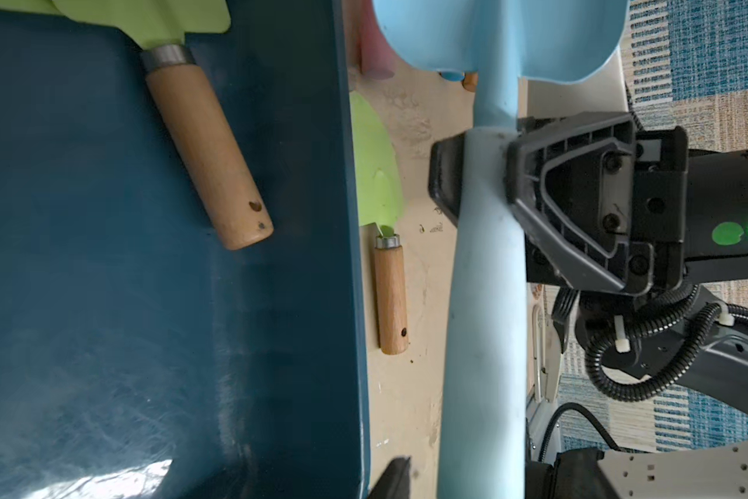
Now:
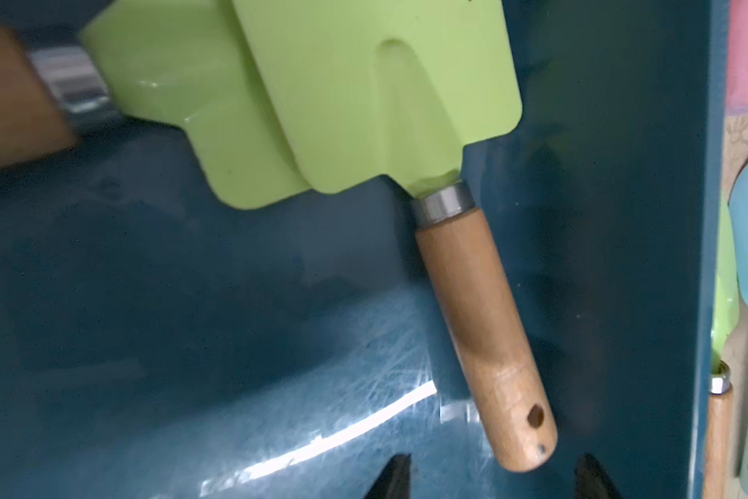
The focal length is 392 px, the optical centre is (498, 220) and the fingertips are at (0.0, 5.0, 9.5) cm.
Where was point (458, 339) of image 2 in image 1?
[185, 150]
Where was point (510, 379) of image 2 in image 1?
[233, 175]
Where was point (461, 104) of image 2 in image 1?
out of view
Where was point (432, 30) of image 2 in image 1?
out of view
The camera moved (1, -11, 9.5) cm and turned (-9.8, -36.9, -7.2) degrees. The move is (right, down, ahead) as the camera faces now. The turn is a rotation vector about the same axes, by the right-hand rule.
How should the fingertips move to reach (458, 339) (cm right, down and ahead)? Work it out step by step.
Same point in image 1: (185, 150)
Lens distortion: small
Without the rotation = (185, 150) rotated by (9.8, 36.9, 7.2) degrees = (493, 82)
Disparity in y = 82 - 339 = -257 px
Pixels from centre = 82 - 220 = -138 px
Depth = (focal length * move down - pixels from centre * move ahead) / disparity = (392 * (-11) - (-138) * 9.5) / (-257) = (-4312 - (-1311)) / (-257) = -3001 / (-257) = 11.7 cm
Right of the camera ≈ -1.2 cm
Down from the camera ≈ 3.3 cm
Offset = (right, down, depth) - fingertips = (-1.2, 3.3, 11.7) - (0.0, 5.0, 9.5) = (-1.2, -1.7, 2.2) cm
Between the fingers? no
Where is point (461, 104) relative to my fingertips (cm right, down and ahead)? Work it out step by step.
Same point in image 1: out of view, so can't triangulate
Estimated depth ≈ 11.7 cm
Right of the camera ≈ -1.1 cm
Down from the camera ≈ -3.2 cm
Offset = (right, down, depth) - fingertips = (-1.1, -3.2, 11.7) - (0.0, 5.0, 9.5) = (-1.1, -8.2, 2.2) cm
Between the fingers? no
